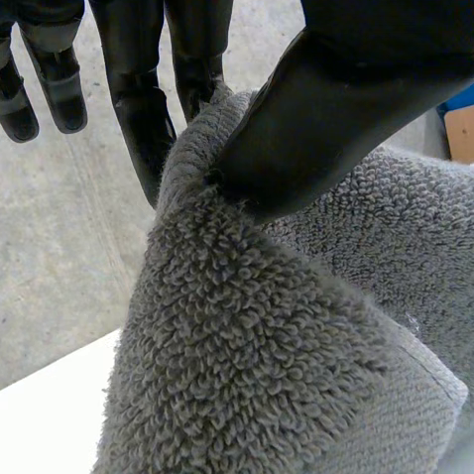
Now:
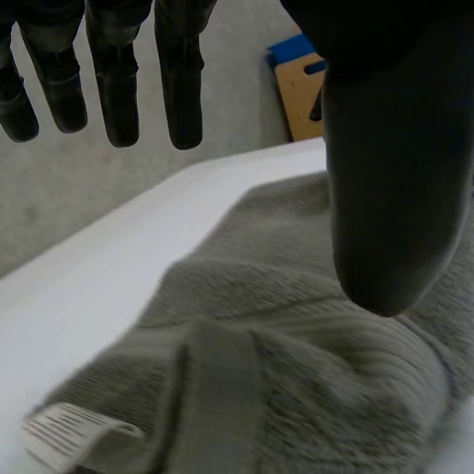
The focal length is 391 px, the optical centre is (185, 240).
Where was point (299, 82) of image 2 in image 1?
[473, 130]
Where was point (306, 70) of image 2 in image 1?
out of view
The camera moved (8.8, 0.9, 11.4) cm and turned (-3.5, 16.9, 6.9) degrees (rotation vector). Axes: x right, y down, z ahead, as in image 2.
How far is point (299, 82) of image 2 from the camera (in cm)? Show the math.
Same point in image 1: (473, 130)
Lens distortion: small
Corrected for the turn = (473, 130) rotated by (3.5, -16.9, -6.9) degrees = (313, 98)
Parallax in y = 98 − 82 = 16 px
Pixels from centre = 98 − 240 = -142 px
Depth = (focal length × move down − pixels from centre × move ahead) / parallax = (391 × 0.9 − (-142) × 11.4) / 16 = (351.9 − (-1618.8)) / 16 = 1970.7 / 16 = 123.2 cm
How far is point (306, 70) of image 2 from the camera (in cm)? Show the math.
Same point in image 1: out of view, so can't triangulate
Depth by eye ≈ 122.5 cm
